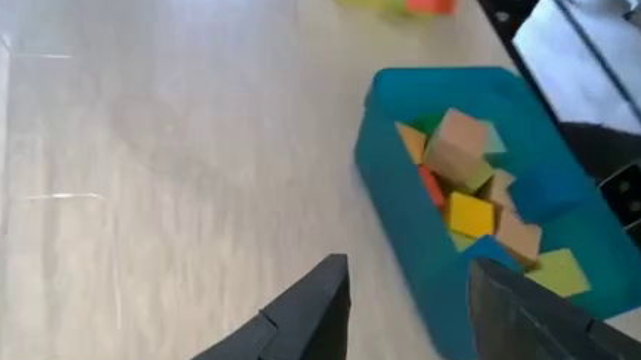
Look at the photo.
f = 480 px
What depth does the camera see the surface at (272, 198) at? About 31.2 centimetres
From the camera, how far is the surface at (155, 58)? About 35.5 centimetres
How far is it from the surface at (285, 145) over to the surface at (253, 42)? About 10.6 centimetres
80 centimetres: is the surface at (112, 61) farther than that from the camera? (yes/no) No
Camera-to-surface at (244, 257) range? About 28.4 centimetres
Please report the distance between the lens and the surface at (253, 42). About 39.3 centimetres
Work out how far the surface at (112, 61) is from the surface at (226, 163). About 11.2 centimetres
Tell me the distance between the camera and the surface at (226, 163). About 31.9 centimetres
